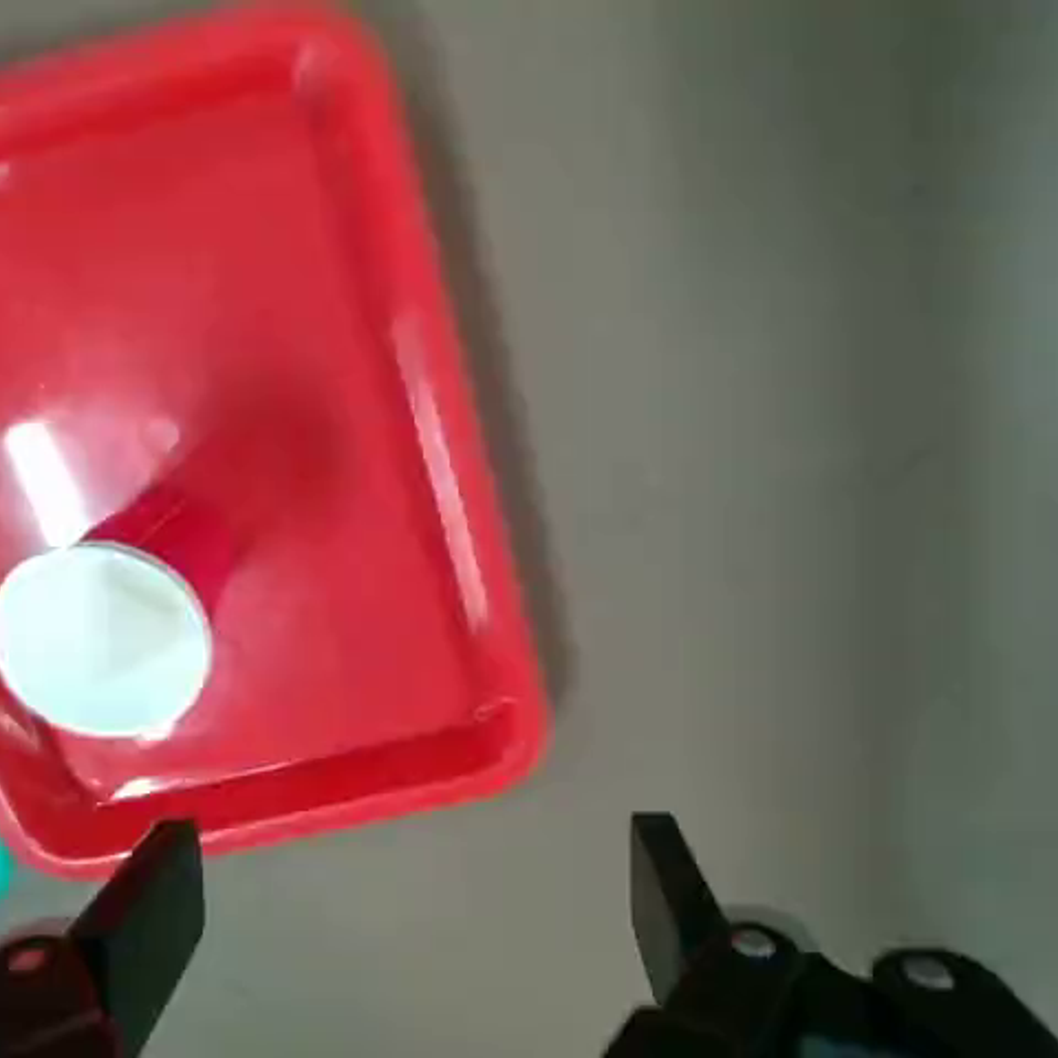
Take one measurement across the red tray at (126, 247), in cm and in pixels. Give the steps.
True size ~ 34.0 cm
Edges: (34, 65), (224, 847)
Size in pixels = sqrt((224 - 34)**2 + (847 - 65)**2) = 805 px
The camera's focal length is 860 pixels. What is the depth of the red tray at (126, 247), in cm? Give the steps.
Depth = focal length * true size / size in pixels = 860 * 34.0 / 805 = 36.3 cm
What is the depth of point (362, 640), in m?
0.404
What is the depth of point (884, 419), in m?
0.376
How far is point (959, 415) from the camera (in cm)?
37.6
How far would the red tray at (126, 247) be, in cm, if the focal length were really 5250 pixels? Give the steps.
Depth = focal length * true size / size in pixels = 5250 * 34.0 / 805 = 221.7 cm
